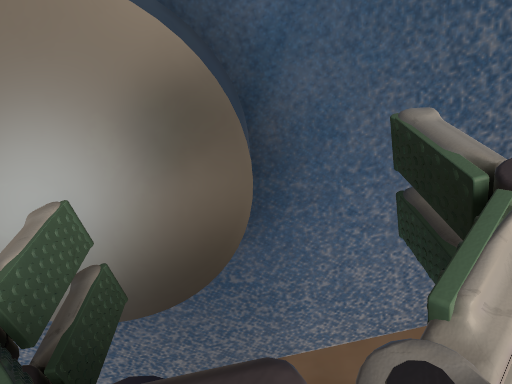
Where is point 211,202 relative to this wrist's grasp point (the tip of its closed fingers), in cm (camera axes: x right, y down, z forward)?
(-1.9, -0.4, 6.1)

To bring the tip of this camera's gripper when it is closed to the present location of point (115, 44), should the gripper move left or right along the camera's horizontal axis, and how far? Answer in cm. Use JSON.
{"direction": "left", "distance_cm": 5.5}

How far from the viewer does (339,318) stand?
31.5cm

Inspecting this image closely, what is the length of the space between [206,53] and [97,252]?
12.6 centimetres

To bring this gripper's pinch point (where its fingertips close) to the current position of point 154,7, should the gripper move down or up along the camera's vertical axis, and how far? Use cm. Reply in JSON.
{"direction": "up", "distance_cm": 9.4}

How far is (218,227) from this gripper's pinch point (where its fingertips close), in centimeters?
7.3

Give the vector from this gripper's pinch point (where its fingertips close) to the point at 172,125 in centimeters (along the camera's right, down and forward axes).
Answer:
(-3.5, -4.1, 3.9)

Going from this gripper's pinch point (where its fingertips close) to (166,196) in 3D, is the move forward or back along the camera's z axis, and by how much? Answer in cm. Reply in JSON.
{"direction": "forward", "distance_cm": 5.8}

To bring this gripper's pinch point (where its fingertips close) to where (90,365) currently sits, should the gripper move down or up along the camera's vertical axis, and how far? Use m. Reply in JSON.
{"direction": "down", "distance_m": 0.047}

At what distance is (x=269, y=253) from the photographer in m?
0.275

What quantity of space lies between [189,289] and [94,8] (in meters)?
0.159

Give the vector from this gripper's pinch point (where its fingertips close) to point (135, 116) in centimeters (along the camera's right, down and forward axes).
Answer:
(-5.2, -4.5, 3.6)

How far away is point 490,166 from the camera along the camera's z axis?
8.4 centimetres

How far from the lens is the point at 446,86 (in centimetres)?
21.9

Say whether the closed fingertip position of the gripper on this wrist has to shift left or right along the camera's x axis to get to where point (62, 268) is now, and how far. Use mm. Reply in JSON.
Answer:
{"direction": "left", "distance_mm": 56}

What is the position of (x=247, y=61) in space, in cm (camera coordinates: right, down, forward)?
(-0.5, -7.3, 20.5)

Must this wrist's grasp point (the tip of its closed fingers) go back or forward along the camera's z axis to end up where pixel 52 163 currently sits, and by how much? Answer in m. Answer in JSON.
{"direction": "forward", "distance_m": 0.045}

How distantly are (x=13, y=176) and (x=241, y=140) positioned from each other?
0.116 meters

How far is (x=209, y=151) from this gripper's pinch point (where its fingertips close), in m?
0.058

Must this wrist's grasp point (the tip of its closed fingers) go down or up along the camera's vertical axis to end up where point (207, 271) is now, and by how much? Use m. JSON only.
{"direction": "down", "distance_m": 0.039}
